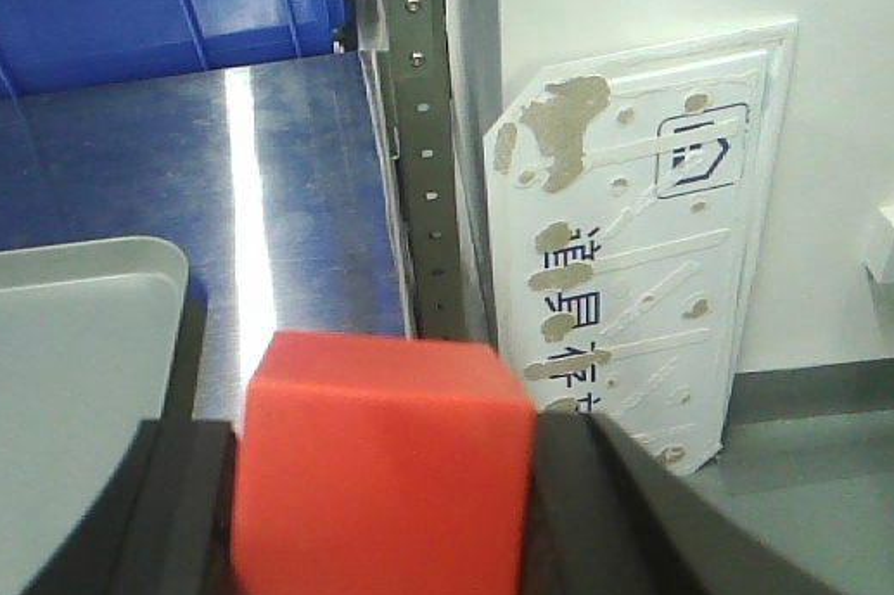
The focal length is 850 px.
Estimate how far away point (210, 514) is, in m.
0.090
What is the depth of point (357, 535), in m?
0.095
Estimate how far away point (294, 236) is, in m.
0.433
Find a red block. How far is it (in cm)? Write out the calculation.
Position in the image: (384, 452)
Edges: (235, 492), (523, 516)
Span in the image = √((523 − 235)² + (516 − 492)²) = 289 px
Real span ≈ 3.2 cm
Distance from the camera = focal length × real span / span in the image = 850 × 3.2 / 289 = 9.4 cm
